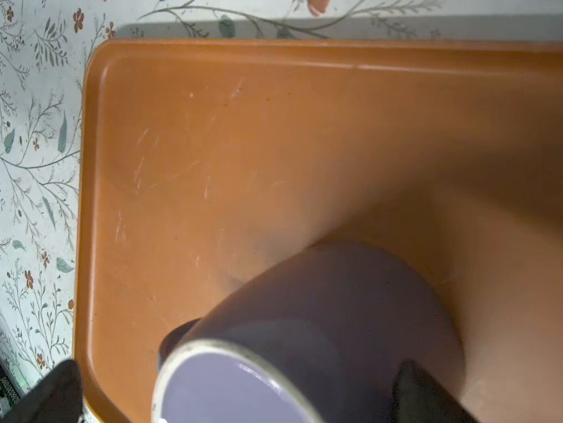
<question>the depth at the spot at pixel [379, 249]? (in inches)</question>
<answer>6.6</answer>
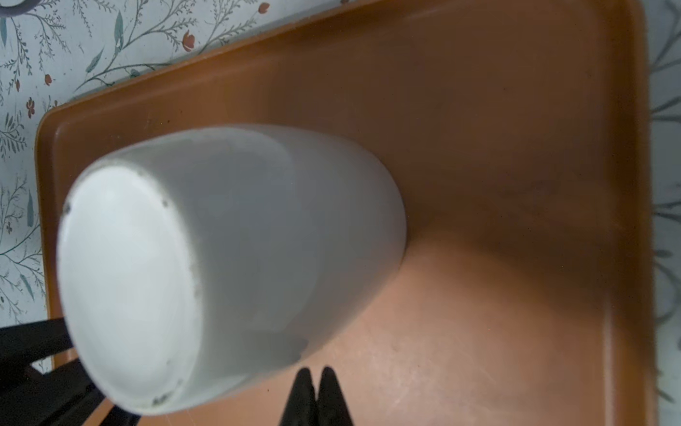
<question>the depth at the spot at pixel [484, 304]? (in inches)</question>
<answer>5.4</answer>
